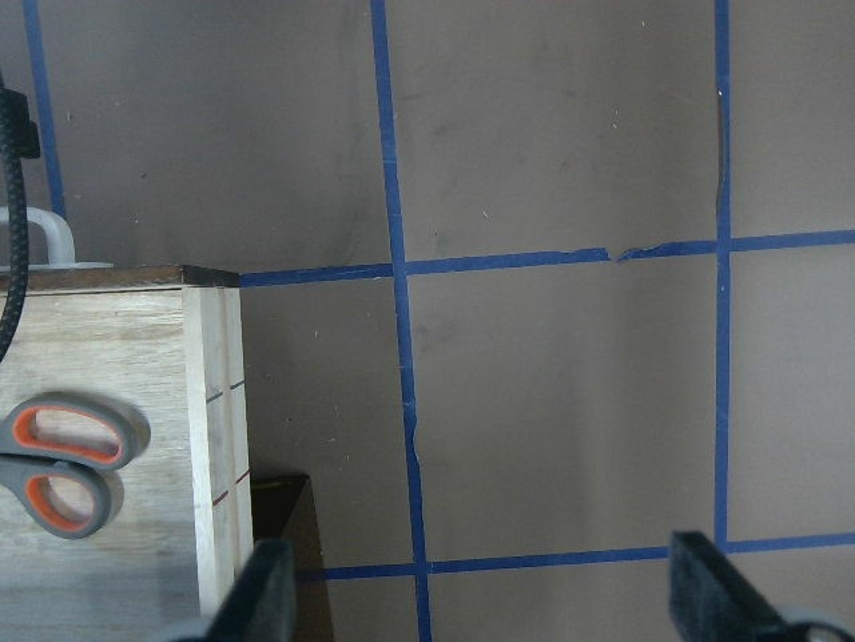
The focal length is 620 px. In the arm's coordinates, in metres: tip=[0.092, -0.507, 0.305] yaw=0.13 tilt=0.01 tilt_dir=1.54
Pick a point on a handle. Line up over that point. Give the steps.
Handle: pixel (40, 482)
Spot straight below the gripper: (449, 359)
Offset right in the image: about -0.237 m
Offset up in the image: about -0.046 m
Image right, in the arm's axes = (cos(yaw), sin(yaw)) = (cos(0.13), sin(0.13)) = (0.992, 0.130)
Image up, in the arm's axes = (-sin(yaw), cos(yaw)) = (-0.130, 0.992)
Move = offset right * image right + offset up * image up = -0.237 * (0.992, 0.130) + (-0.046) * (-0.130, 0.992) = (-0.229, -0.076) m
New position = tip + move = (0.092, -0.507) + (-0.229, -0.076) = (-0.137, -0.583) m
Length of the move = sqrt((-0.229)^2 + (-0.076)^2) = 0.241 m
Already lined up (within 0.02 m)? 0.241 >= 0.02, so no
